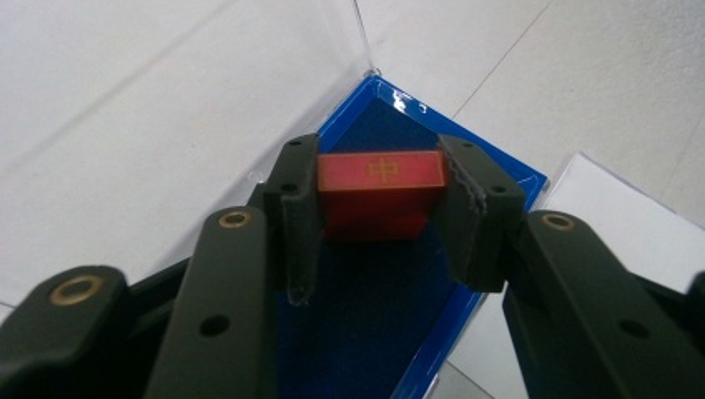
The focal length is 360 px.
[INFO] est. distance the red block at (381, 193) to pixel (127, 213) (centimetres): 10.7
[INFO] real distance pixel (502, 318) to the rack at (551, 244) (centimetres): No rack in view.
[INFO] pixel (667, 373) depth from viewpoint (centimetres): 4.6
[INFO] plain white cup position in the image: No plain white cup visible.
